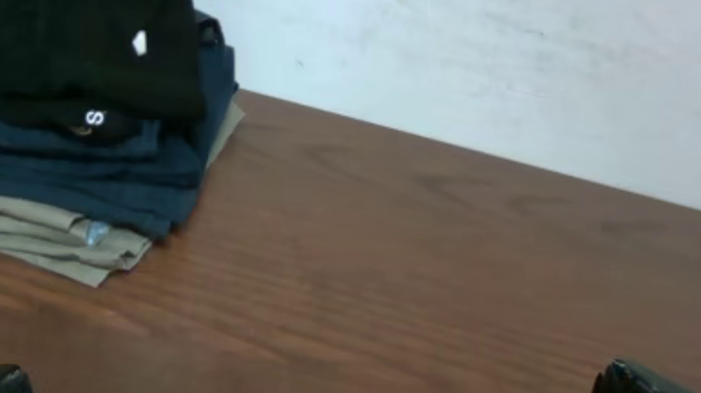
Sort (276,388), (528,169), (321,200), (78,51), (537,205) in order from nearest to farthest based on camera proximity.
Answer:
(276,388), (78,51), (321,200), (537,205), (528,169)

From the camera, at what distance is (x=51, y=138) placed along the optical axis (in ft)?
1.071

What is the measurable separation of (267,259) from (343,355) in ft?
0.280

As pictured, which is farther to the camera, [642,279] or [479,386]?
[642,279]

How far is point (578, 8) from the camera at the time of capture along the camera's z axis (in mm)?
576

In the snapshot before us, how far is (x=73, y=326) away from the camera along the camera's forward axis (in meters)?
0.292

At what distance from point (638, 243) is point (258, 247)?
40.0 centimetres

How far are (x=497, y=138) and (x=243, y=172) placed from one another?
307mm

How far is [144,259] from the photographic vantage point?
1.143ft

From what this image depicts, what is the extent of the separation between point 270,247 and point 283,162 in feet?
0.394

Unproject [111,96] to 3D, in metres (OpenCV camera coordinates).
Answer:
(-0.140, -0.058, 0.336)

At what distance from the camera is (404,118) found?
627mm

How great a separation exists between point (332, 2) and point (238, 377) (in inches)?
14.96

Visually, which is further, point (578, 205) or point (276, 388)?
point (578, 205)

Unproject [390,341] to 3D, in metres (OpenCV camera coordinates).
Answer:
(0.024, 0.088, 0.362)

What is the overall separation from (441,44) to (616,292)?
278 millimetres

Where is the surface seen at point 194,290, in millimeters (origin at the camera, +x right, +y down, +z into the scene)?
(-92, 55, 341)

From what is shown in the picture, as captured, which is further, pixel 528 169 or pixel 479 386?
pixel 528 169

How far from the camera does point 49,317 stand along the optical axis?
0.291 meters

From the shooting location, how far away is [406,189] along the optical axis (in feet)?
1.746

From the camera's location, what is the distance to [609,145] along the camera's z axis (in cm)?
65.9

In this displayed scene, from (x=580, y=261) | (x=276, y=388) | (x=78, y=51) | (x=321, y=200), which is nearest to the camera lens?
(x=276, y=388)

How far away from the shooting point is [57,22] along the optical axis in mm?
356
